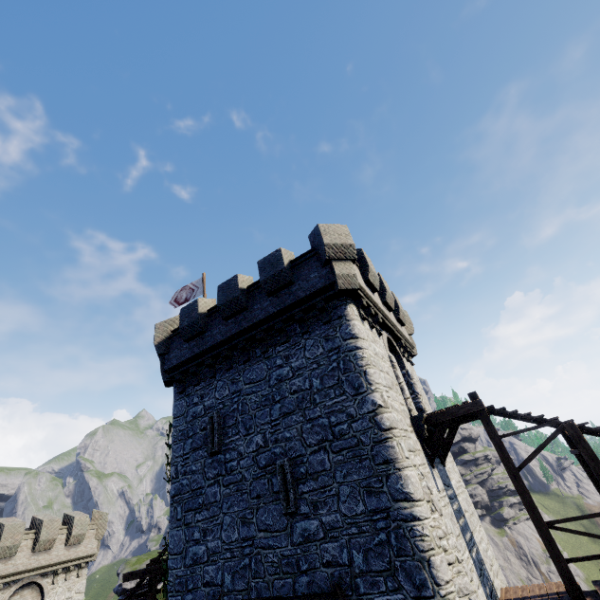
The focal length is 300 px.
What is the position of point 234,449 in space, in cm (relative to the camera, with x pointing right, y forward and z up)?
(-252, 1164, -579)

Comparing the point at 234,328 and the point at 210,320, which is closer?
the point at 234,328

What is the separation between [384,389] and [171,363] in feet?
34.1

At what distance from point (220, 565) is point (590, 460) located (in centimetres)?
1254

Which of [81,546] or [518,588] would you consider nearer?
[518,588]

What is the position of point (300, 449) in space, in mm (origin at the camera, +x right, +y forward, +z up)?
(-7, 10261, -5114)

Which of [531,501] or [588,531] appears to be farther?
[588,531]

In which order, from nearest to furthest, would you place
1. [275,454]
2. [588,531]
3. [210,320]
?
[275,454], [210,320], [588,531]

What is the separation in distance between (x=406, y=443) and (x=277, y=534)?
16.3 feet

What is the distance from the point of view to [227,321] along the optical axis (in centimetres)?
1403

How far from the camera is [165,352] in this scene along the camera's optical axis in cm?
1536

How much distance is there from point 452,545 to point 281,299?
9431 millimetres

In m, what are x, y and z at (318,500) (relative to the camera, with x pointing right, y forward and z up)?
(0.55, 9.32, -6.19)

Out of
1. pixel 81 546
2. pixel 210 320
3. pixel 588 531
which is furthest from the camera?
pixel 588 531

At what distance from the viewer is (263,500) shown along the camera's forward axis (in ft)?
33.6

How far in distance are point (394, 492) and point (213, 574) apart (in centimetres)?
696

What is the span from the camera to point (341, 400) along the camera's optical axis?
10174 mm

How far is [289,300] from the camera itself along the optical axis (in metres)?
12.5

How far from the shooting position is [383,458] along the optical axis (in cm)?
882

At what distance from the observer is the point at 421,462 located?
9932 millimetres

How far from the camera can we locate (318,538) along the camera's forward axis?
8.88 meters

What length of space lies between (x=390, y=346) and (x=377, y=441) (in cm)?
740

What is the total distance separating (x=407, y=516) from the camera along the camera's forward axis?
7.98 m
